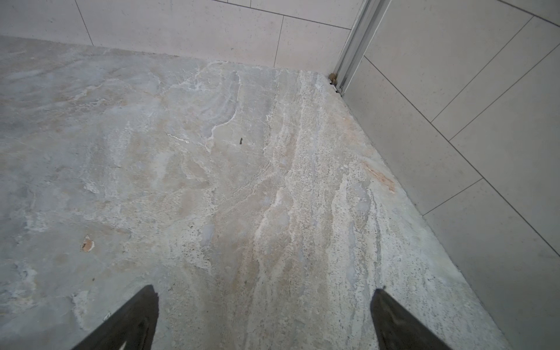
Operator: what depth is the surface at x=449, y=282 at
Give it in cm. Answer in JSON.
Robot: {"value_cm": 20}
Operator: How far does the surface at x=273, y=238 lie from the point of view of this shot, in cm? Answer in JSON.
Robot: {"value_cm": 18}
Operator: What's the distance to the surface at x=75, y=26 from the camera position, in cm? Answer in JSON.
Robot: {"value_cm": 28}
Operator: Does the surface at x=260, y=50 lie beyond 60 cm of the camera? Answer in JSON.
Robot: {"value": false}
